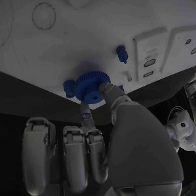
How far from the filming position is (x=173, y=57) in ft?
0.45

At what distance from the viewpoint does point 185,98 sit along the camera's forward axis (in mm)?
922

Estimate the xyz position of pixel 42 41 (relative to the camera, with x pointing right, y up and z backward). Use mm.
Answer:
(-62, 52, -84)

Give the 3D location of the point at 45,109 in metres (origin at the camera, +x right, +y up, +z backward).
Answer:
(-0.140, -0.019, -0.213)

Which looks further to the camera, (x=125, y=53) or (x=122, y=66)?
(x=122, y=66)

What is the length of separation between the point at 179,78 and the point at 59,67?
0.40 m

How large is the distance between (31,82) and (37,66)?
0.105 feet

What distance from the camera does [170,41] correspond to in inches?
4.28

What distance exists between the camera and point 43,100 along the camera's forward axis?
0.18 metres

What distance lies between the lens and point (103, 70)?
6.17 inches

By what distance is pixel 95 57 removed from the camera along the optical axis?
127 mm

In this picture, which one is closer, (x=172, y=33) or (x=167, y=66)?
(x=172, y=33)

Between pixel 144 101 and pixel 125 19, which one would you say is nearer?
pixel 125 19

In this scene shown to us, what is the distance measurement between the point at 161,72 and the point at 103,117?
1.059 feet

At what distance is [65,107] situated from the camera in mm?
244

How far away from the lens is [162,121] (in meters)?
0.99
